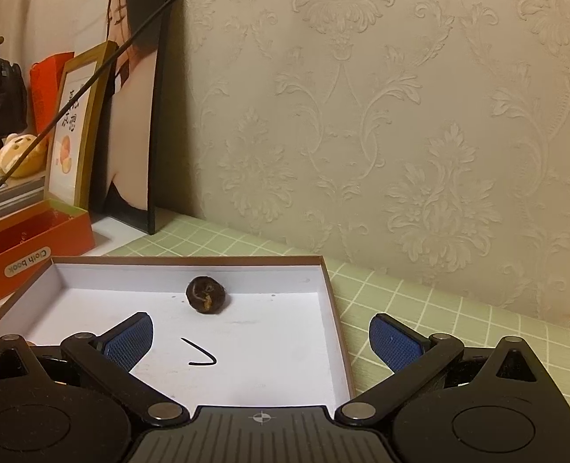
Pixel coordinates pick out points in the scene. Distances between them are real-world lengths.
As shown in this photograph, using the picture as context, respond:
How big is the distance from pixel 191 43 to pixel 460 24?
39.0 centimetres

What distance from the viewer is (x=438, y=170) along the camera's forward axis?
331 millimetres

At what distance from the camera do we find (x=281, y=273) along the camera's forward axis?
34.2 centimetres

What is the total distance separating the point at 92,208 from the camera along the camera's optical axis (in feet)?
1.95

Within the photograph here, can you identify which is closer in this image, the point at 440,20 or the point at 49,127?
the point at 440,20

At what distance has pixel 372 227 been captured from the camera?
40.1 centimetres

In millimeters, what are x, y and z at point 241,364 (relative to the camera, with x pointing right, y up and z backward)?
(-35, -112, -261)

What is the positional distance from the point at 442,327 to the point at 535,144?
0.697 ft

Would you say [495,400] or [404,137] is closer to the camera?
[495,400]

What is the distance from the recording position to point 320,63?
35.9 centimetres

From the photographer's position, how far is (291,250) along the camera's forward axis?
44.7 cm

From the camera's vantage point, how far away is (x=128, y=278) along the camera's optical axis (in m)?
0.34

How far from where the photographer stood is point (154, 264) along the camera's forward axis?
0.34 m

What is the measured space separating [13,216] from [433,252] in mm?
668

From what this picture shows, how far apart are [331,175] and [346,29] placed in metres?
0.18

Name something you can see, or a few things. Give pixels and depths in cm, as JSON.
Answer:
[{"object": "dark fruit", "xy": [205, 294], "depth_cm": 31.6}]

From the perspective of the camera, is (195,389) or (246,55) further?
(246,55)

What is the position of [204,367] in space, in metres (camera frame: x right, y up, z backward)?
(-0.066, -0.114, -0.256)
